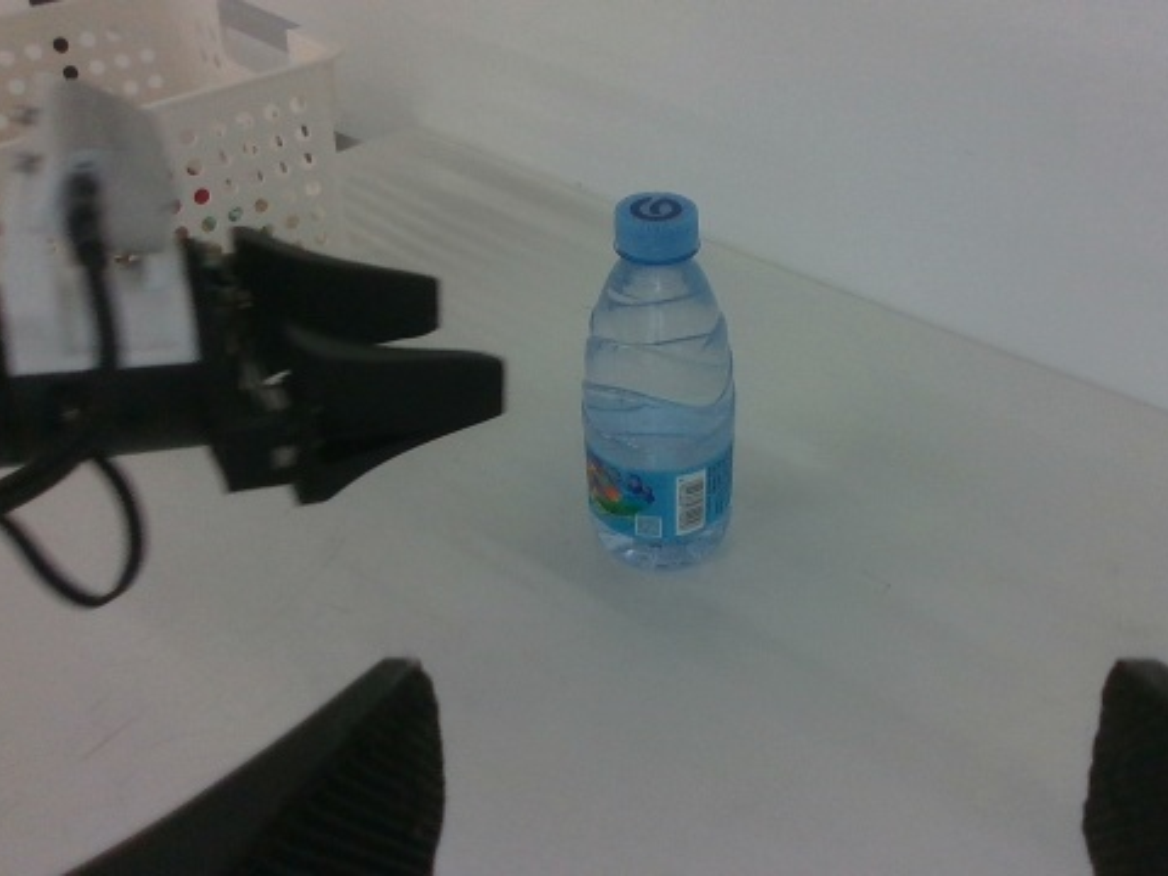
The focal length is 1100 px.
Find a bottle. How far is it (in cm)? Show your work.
Position in the image: (658, 388)
Edges: (582, 380), (733, 380)
Size in pixels = 733 - 582 = 151 px
Actual size ≈ 6.1 cm
Distance = focal length * actual size / size in pixels = 1100 * 6.1 / 151 = 44.4 cm
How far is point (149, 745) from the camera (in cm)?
41.6
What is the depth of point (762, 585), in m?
0.49
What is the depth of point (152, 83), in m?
0.70
